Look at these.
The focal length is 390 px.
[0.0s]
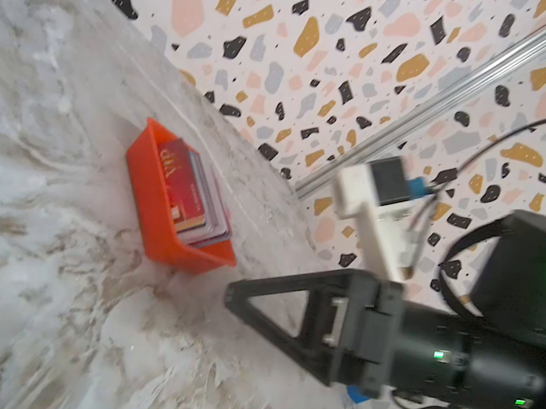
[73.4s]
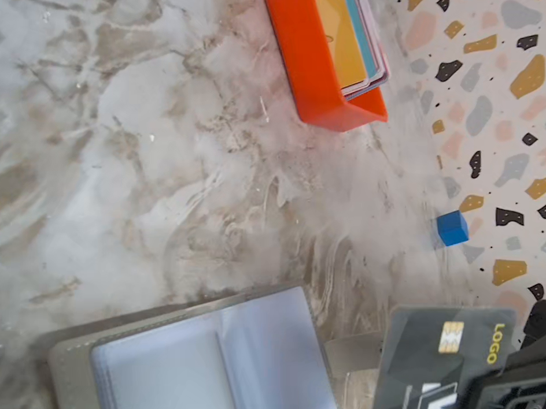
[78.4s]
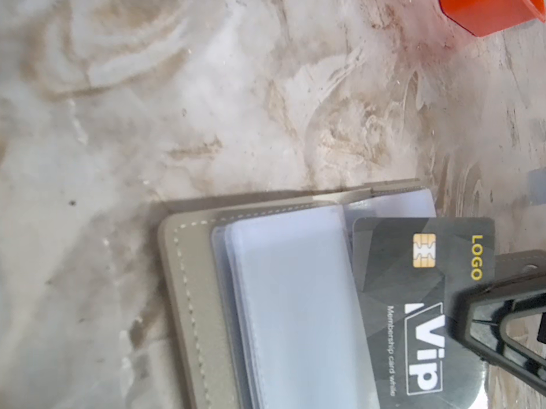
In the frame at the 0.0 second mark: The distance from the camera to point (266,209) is 0.691 m.
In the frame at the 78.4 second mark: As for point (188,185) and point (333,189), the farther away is point (333,189).
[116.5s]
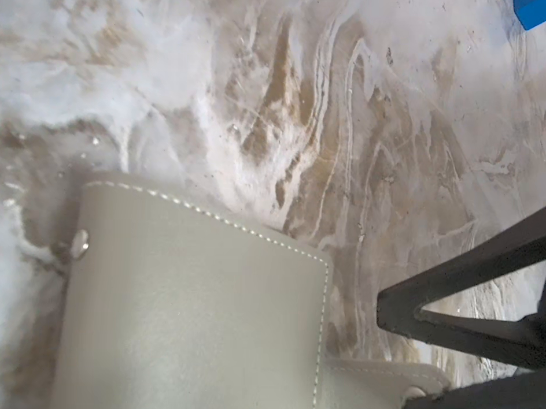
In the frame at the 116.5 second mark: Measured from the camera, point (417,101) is 0.237 m away.
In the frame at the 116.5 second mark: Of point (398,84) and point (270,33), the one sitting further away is point (398,84).
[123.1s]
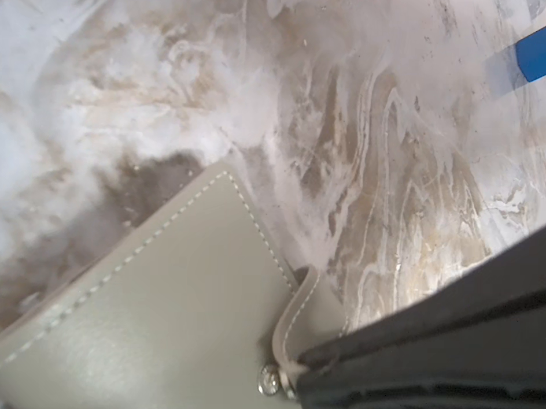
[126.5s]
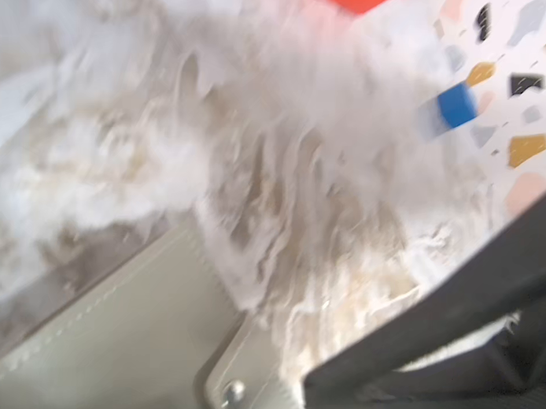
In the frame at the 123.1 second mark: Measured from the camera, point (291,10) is 0.180 m away.
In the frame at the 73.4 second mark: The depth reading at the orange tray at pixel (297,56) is 0.320 m.
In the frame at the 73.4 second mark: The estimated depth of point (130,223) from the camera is 0.163 m.
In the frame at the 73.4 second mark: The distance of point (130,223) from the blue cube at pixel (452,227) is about 0.486 m.
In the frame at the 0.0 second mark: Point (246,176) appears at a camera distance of 0.681 m.
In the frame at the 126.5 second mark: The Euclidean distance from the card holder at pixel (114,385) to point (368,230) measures 0.201 m.
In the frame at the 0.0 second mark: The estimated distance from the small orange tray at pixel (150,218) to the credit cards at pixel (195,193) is 0.047 m.
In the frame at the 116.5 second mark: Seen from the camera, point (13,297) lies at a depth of 0.083 m.
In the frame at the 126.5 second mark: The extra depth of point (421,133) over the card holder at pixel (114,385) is 0.315 m.
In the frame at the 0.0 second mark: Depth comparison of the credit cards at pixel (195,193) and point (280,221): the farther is point (280,221).
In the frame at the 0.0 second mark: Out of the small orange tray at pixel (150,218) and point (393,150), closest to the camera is the small orange tray at pixel (150,218).
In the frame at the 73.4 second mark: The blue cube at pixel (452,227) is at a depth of 0.543 m.
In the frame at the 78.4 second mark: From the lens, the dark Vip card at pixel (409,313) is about 0.132 m away.
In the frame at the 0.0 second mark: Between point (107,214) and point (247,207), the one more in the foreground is point (107,214).
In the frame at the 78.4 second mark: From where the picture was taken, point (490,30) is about 0.311 m away.
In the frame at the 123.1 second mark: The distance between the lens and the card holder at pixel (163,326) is 0.084 m.
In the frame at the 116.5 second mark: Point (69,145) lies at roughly 0.101 m from the camera.
